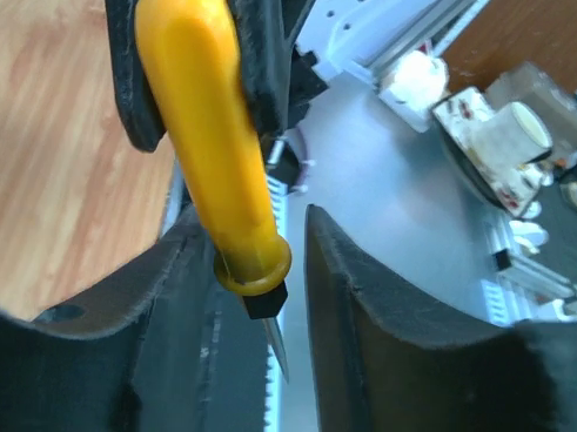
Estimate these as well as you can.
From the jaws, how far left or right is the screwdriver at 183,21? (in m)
Left: 0.010 metres
